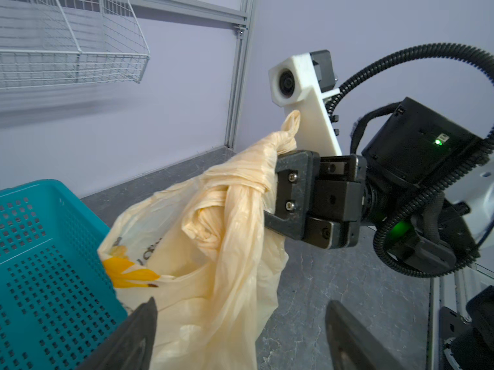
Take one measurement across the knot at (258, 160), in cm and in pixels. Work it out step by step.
True size ≈ 3.1 cm
Edge pixels: (249, 147), (275, 185)
Size in pixels = √((275 − 249)² + (185 − 147)²) = 46 px
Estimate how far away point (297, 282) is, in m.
0.434
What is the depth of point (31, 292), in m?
0.342
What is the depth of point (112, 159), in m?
0.575
